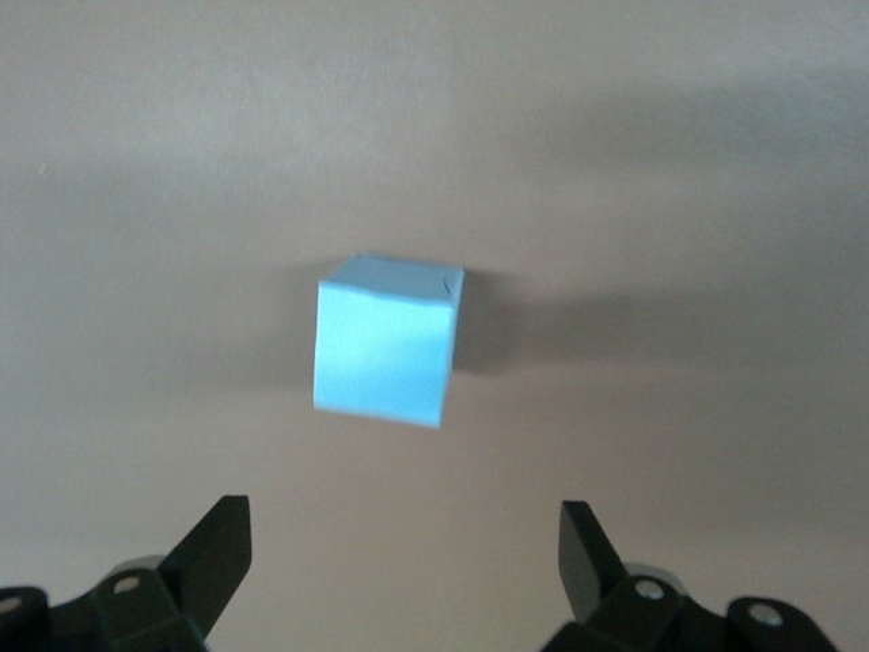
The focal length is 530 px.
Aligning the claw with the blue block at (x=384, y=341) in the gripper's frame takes 0.01 meters to the left and 0.05 meters up.
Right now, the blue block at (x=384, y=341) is 0.08 meters from the gripper tips.
